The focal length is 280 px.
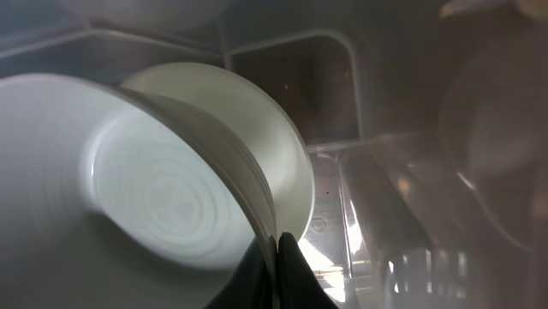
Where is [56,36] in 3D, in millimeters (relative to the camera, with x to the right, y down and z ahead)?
(-151, -82, 193)

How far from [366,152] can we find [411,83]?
1.89 inches

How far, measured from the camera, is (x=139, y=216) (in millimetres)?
142

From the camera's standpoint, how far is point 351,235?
0.641 feet

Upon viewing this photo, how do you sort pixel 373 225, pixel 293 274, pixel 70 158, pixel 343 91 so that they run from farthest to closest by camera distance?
pixel 373 225 > pixel 343 91 > pixel 70 158 > pixel 293 274

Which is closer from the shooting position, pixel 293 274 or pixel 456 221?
pixel 293 274

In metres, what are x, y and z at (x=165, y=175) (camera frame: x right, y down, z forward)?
(-0.050, 0.011, 0.132)

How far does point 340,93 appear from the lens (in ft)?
0.556

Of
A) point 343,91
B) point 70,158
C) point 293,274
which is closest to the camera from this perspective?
point 293,274

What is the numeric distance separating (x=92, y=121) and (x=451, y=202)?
8.27 inches

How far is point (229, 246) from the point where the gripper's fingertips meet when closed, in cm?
4.9

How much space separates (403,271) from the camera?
0.196m

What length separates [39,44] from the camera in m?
0.197

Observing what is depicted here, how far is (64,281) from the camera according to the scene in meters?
0.134

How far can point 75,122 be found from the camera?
0.418 ft

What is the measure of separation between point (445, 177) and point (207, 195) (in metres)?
0.145

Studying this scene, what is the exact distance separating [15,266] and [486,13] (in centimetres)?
26.2

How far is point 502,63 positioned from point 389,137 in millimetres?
69

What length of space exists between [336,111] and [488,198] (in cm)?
10.9

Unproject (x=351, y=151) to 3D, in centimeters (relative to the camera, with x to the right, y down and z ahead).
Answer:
(5.1, -0.1, 17.8)

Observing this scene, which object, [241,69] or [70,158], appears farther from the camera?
[241,69]

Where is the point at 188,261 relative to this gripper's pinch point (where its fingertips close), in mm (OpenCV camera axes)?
(-43, 22, 51)

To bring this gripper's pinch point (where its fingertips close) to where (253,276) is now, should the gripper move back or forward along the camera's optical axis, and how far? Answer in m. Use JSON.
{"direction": "back", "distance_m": 0.032}

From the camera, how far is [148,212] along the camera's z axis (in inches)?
5.52

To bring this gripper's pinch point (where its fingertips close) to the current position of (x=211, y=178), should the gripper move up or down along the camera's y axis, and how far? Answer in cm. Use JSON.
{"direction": "up", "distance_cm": 2.3}

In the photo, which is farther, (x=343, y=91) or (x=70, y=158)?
(x=343, y=91)

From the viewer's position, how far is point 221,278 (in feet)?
0.474
